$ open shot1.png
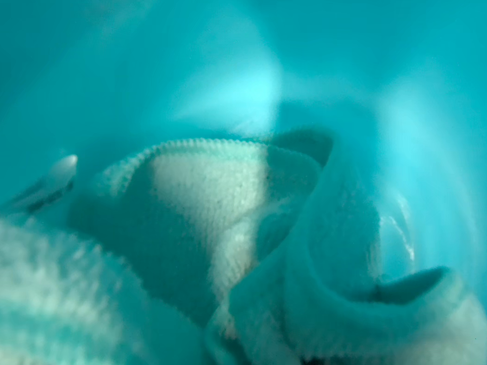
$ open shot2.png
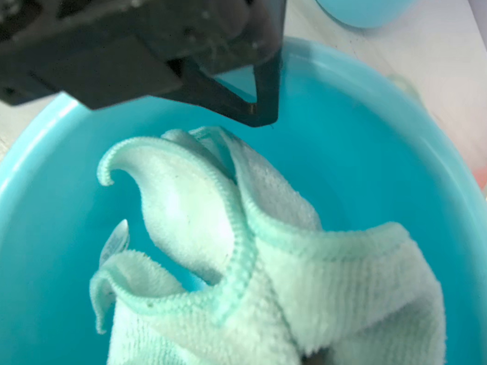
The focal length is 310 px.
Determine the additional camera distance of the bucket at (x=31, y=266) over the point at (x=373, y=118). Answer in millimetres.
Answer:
about 21 mm
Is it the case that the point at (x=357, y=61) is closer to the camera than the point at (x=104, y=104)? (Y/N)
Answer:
N
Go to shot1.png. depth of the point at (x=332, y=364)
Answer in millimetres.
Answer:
about 84 mm
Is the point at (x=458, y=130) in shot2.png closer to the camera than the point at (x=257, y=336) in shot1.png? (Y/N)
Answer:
N
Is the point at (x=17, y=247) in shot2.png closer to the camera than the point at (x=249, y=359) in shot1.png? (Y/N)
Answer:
N
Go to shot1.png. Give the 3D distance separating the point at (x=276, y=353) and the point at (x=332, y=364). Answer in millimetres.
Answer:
about 18 mm
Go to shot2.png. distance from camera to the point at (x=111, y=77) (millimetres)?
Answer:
about 69 mm
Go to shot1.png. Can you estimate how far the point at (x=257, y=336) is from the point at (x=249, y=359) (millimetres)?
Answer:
about 7 mm
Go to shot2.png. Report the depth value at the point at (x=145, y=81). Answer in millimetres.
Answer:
about 69 mm
